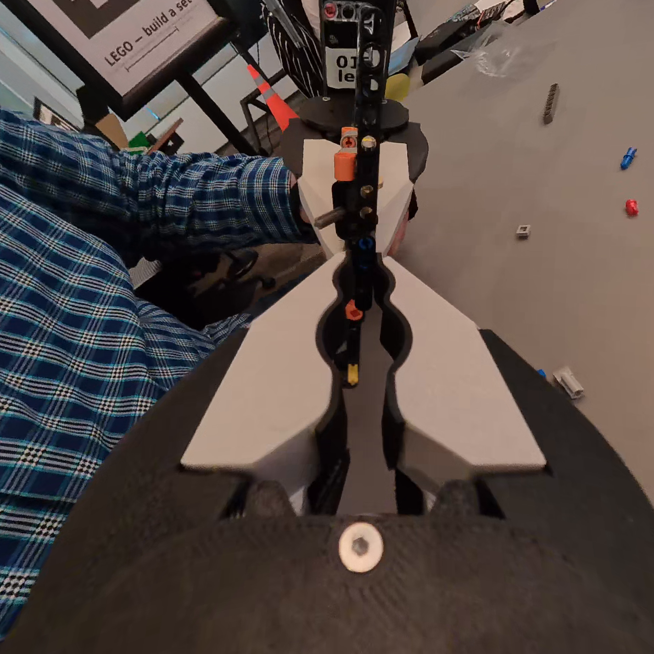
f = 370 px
Input: What is the depth value of the surface at (162, 105)?
Options: 470.5 centimetres | 233.6 centimetres
Output: 470.5 centimetres
Input: How far away does the surface at (101, 97) sit from the point where this was shot?
Options: 15.6 centimetres | 28.8 centimetres | 53.2 centimetres
Output: 53.2 centimetres
Input: What is the distance between the camera and the surface at (313, 43)?
Options: 412.1 centimetres | 177.4 centimetres | 270.4 centimetres | 628.1 centimetres
Output: 177.4 centimetres
Input: Is distance camera to the surface at (327, 76) smaller than 14 centimetres?
Options: No | Yes
Output: No
Input: Find the depth of the surface at (319, 347).
Options: 9.0 centimetres | 5.6 centimetres
Output: 9.0 centimetres
Input: What's the distance to the surface at (505, 165) from the camera position?
Options: 45.1 centimetres | 30.6 centimetres
Output: 30.6 centimetres
Input: How far does the surface at (36, 324) lie from the point of view of this shot?
Options: 51.9 centimetres | 15.4 centimetres | 34.6 centimetres | 23.1 centimetres
Output: 23.1 centimetres
Input: Distance between the surface at (101, 97) and the surface at (36, 324) please
Options: 67.6 centimetres | 32.6 centimetres | 22.6 centimetres | 46.9 centimetres
Output: 46.9 centimetres
